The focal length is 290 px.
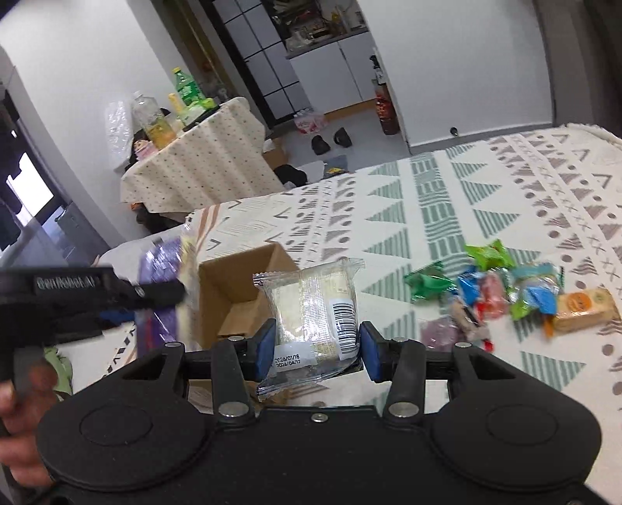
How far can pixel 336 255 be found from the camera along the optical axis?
0.467 m

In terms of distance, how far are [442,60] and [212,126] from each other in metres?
1.135

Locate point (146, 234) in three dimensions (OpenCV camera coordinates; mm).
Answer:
(-1066, -131, 1563)

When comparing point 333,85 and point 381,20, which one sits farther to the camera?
point 333,85

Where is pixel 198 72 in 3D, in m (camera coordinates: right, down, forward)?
(-1.371, -2.062, 2.592)

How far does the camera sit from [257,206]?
0.730 metres

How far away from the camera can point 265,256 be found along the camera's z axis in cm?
39.6

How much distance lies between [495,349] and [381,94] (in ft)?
6.419

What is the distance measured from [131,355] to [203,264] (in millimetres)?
302

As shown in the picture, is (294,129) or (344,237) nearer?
(344,237)

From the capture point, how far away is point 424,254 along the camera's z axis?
398 mm

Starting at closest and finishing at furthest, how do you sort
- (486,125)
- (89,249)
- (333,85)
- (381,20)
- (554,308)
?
(554,308)
(381,20)
(486,125)
(89,249)
(333,85)

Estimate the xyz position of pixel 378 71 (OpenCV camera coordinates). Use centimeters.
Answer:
(36.0, -111.3, 147.8)

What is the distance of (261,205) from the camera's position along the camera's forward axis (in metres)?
0.728

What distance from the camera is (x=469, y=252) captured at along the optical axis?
1.072 feet

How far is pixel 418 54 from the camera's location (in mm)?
1111

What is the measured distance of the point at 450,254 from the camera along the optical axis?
0.375 m

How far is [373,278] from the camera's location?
40.2cm

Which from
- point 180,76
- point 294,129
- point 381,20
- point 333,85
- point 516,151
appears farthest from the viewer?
point 294,129

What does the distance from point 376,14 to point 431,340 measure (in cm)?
143.7

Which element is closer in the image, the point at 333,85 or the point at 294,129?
the point at 333,85

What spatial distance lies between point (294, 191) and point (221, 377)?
66.8 centimetres

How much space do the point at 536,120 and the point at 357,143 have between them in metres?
1.241
